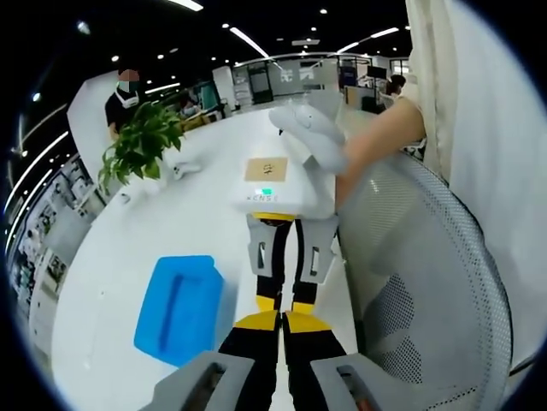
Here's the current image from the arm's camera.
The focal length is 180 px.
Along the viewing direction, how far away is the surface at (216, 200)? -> 44.1 cm.
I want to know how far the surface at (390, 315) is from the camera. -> 19.5 cm.
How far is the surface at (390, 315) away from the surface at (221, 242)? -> 31.5 cm.
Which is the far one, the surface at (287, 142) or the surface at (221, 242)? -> The surface at (221, 242).
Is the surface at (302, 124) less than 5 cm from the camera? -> No.
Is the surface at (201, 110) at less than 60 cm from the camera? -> No.
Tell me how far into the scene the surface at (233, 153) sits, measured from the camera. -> 65.5 cm.
